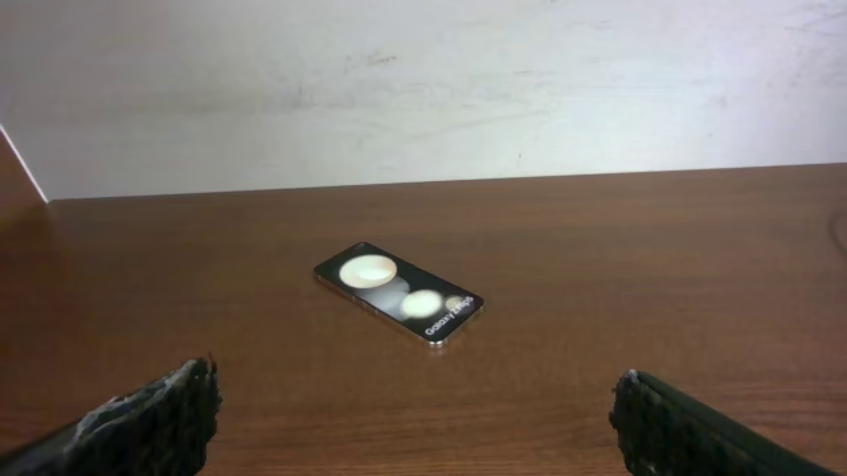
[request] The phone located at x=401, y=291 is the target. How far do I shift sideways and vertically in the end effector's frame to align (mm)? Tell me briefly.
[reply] The gripper should go 21 mm left and 144 mm down.
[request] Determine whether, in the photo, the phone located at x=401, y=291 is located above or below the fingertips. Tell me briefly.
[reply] In the photo, the phone located at x=401, y=291 is above the fingertips.
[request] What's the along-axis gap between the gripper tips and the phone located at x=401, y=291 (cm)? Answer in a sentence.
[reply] The along-axis distance from the fingertips to the phone located at x=401, y=291 works out to 26.1 cm.
